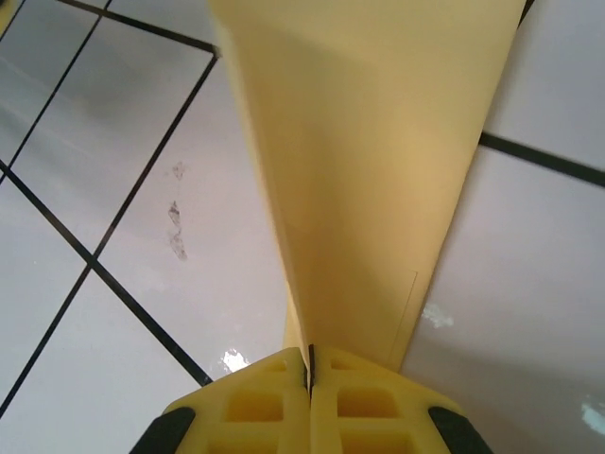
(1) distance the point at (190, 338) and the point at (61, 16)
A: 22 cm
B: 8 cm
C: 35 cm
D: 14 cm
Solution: A
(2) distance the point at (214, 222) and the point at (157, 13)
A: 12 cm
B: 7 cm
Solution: A
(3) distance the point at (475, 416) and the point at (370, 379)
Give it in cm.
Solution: 3 cm.
